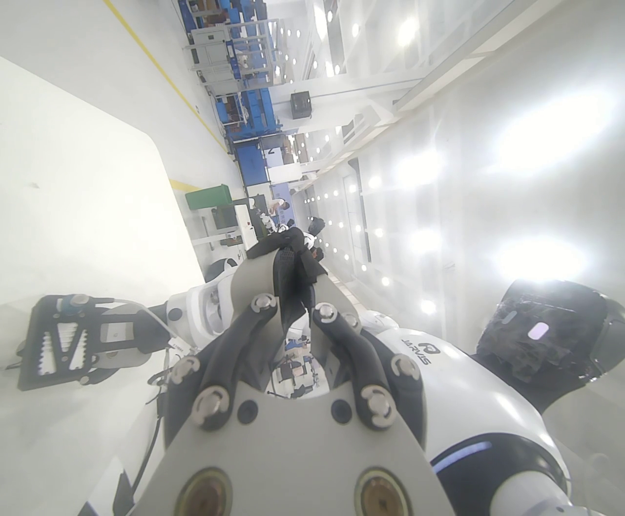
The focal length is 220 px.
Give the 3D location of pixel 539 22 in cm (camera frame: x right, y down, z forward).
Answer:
(221.6, -216.6, 201.4)

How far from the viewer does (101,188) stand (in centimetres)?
36.3

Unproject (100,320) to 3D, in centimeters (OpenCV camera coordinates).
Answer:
(-23.4, 7.5, 25.5)

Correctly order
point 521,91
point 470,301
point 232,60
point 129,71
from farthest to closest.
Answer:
point 232,60 → point 470,301 → point 521,91 → point 129,71

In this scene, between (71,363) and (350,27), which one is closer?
(71,363)

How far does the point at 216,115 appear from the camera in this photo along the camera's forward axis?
16.086 ft

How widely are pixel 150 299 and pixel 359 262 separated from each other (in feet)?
22.845

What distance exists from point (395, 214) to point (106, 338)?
5336 mm

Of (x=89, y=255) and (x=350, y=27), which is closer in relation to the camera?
(x=89, y=255)

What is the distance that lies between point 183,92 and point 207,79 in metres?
1.733

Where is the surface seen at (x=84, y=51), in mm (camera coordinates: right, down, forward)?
(-1319, -1250, 1329)

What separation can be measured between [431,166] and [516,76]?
1.336 m

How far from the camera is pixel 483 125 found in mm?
2702

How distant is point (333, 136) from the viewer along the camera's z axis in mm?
6216

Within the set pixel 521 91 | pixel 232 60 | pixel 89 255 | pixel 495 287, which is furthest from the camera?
pixel 232 60

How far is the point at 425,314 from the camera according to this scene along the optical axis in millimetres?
4675

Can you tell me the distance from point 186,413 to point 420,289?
533.8 cm

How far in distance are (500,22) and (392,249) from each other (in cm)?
389.1

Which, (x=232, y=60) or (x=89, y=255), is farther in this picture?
(x=232, y=60)

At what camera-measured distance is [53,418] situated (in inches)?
9.75

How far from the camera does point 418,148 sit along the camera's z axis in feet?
12.651

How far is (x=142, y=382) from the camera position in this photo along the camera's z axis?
371 millimetres

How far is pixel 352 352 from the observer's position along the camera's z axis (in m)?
0.078
